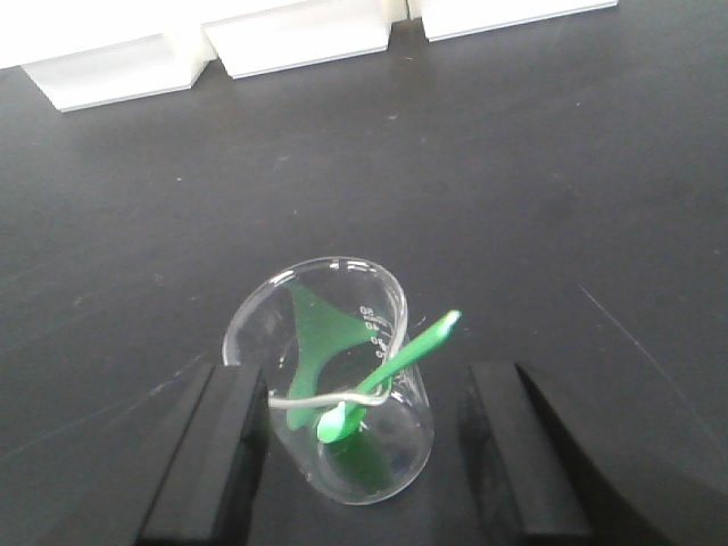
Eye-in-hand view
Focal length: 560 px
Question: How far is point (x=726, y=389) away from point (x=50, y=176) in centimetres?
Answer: 41.3 cm

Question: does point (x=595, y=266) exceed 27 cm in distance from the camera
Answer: no

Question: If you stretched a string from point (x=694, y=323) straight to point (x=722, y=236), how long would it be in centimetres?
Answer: 4.6 cm

